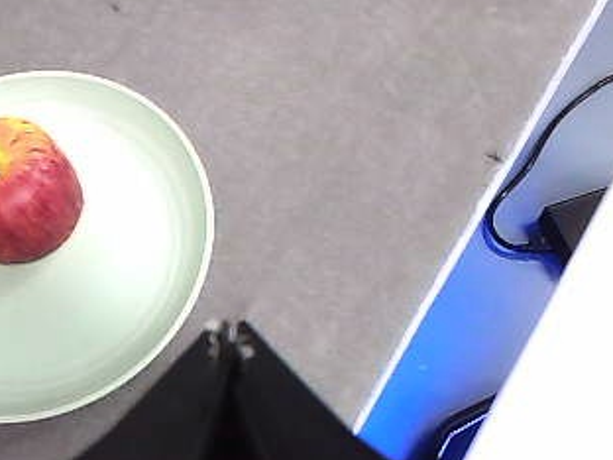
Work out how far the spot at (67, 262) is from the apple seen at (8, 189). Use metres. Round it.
0.06 metres
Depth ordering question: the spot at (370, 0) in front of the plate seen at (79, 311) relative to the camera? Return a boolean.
false
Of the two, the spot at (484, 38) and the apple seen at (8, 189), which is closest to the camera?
the apple seen at (8, 189)
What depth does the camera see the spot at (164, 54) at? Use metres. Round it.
0.54 metres
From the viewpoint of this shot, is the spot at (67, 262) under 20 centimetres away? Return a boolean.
false
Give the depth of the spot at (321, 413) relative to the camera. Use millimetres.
102 millimetres
